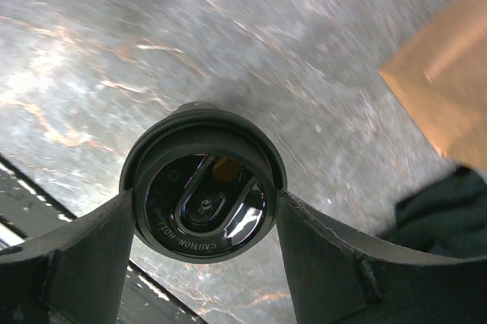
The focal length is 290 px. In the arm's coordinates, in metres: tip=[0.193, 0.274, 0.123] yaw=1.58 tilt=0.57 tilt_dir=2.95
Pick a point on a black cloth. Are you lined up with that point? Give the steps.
Black cloth: at (445, 216)
Going straight down, the gripper lands at: (205, 195)
Gap right in the picture ≈ 0.259 m
Gap up in the picture ≈ -0.083 m
Picture right, in the arm's axes = (cos(yaw), sin(yaw)) = (cos(1.58), sin(1.58)) = (-0.009, 1.000)
Picture up, in the arm's axes = (-sin(yaw), cos(yaw)) = (-1.000, -0.009)
Move = gap right * picture right + gap up * picture up = 0.259 * (-0.009, 1.000) + (-0.083) * (-1.000, -0.009) = (0.081, 0.260) m
New position = tip + move = (0.193, 0.274) + (0.081, 0.260) = (0.274, 0.534) m
Length of the move = sqrt(0.081^2 + 0.260^2) = 0.272 m
Lined up (within 0.02 m)? 0.272 >= 0.02, so no
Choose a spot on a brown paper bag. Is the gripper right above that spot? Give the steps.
Brown paper bag: at (439, 73)
Going straight down, the gripper lands at: (205, 195)
Gap right in the picture ≈ 0.177 m
Gap up in the picture ≈ 0.057 m
Picture right, in the arm's axes = (cos(yaw), sin(yaw)) = (cos(1.58), sin(1.58)) = (-0.009, 1.000)
Picture up, in the arm's axes = (-sin(yaw), cos(yaw)) = (-1.000, -0.009)
Move = gap right * picture right + gap up * picture up = 0.177 * (-0.009, 1.000) + 0.057 * (-1.000, -0.009) = (-0.059, 0.176) m
New position = tip + move = (0.193, 0.274) + (-0.059, 0.176) = (0.134, 0.450) m
Length of the move = sqrt((-0.059)^2 + 0.176^2) = 0.186 m
Lined up (within 0.02 m)? 0.186 >= 0.02, so no
